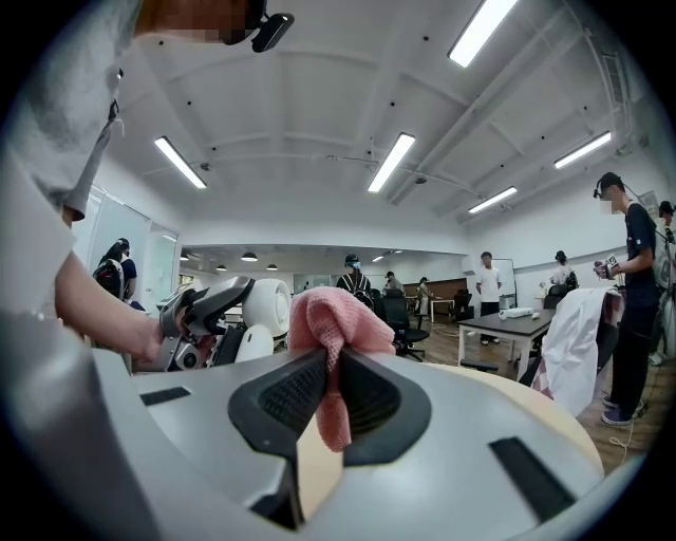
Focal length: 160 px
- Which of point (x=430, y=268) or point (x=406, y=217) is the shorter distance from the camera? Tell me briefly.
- Point (x=406, y=217) is the nearer one.
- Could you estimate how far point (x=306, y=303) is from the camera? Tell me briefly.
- Roughly 0.11 m.
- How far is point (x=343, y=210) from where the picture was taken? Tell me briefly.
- Around 3.70 m.
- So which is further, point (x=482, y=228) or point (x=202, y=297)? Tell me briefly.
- Point (x=482, y=228) is further.
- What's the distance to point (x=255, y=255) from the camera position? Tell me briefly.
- 4.57 m.
